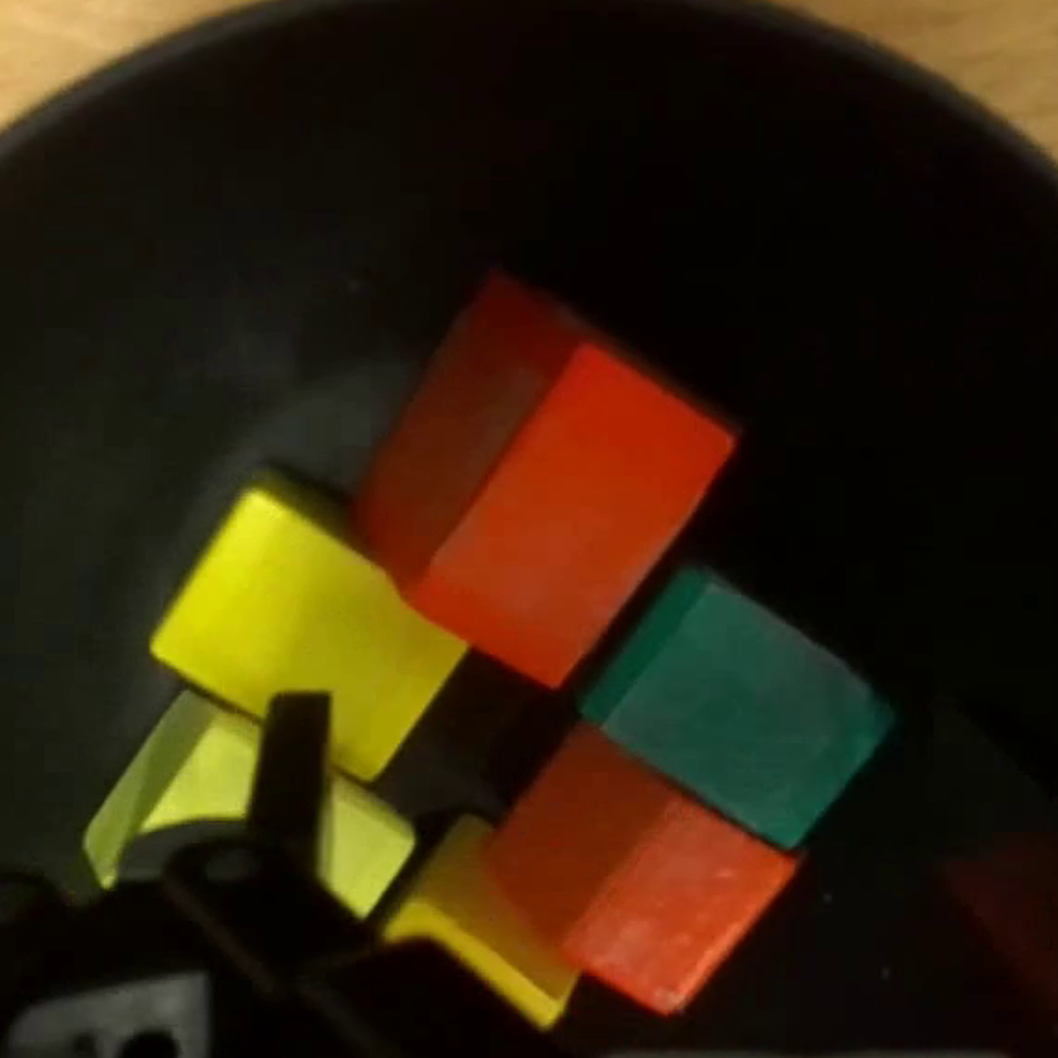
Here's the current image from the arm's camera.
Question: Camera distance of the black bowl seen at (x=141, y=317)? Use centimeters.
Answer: Looks like 17.0 centimeters.

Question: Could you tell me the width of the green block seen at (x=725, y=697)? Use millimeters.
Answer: It's about 35 millimeters across.

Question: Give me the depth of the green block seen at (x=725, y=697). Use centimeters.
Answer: Looks like 18.0 centimeters.

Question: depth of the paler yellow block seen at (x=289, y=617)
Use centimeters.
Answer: Depth: 18.3 centimeters.

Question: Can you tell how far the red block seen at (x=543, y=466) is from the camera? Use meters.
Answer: Roughly 0.165 meters.

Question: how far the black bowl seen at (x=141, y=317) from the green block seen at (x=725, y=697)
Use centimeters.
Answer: Estimated: 9.0 centimeters.

